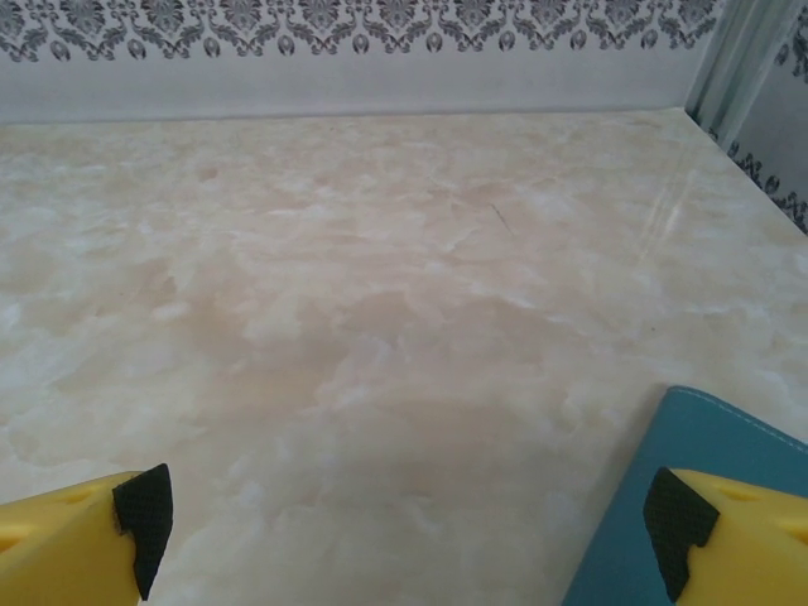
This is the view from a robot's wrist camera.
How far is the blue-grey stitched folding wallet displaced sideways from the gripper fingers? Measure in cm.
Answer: right by 11.7
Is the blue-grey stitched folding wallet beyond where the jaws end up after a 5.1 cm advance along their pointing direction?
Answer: yep
